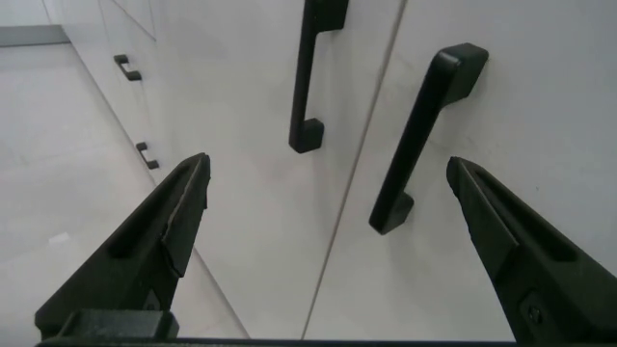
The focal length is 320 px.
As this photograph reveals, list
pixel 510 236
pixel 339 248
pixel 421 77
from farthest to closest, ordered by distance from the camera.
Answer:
pixel 339 248 > pixel 421 77 > pixel 510 236

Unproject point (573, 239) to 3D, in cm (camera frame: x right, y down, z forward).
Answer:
(10.4, 2.7, 12.2)

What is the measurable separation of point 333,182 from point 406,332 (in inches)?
4.60

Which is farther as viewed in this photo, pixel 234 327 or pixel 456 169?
pixel 234 327

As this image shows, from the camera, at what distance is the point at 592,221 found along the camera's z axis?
0.115 m

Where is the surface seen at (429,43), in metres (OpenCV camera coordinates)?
(0.056, -0.059, 0.144)

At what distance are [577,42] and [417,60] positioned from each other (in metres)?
0.061

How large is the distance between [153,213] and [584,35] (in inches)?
5.75

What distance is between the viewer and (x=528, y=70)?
0.117 m

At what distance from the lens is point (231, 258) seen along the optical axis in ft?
1.637

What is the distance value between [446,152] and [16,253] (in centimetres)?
100.8

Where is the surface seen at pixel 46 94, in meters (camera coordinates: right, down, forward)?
(-1.080, -0.316, 1.288)

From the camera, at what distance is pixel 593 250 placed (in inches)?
4.65

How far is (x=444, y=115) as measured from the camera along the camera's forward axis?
0.148 metres

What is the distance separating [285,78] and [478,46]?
0.143 metres

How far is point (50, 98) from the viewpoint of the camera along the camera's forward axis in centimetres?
127.2

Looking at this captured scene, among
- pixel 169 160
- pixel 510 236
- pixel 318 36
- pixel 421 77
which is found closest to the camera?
pixel 510 236

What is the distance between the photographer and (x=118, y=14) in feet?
2.033

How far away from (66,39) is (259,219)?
1.873 meters

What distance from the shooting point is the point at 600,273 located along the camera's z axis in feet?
0.232

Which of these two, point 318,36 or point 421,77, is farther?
point 318,36

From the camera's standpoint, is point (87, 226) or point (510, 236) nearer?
point (510, 236)

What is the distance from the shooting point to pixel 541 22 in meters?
0.110
